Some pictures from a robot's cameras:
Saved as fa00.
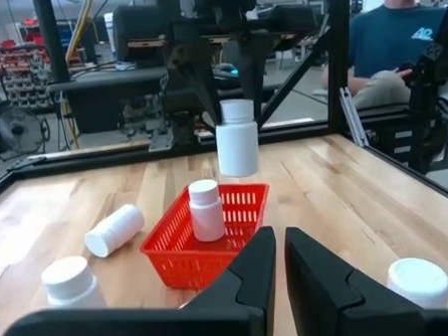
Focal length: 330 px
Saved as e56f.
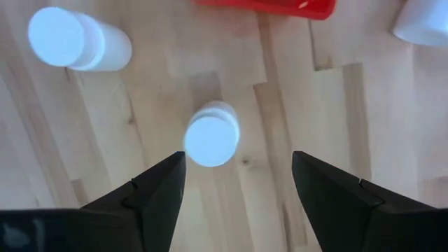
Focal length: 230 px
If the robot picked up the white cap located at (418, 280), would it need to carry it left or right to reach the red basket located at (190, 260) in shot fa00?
left
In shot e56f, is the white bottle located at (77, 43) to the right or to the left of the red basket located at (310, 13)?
left
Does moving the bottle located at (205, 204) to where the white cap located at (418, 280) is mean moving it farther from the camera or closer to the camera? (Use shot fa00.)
closer
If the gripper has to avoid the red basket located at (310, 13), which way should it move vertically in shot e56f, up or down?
down
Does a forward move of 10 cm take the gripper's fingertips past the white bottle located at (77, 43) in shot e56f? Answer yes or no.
yes
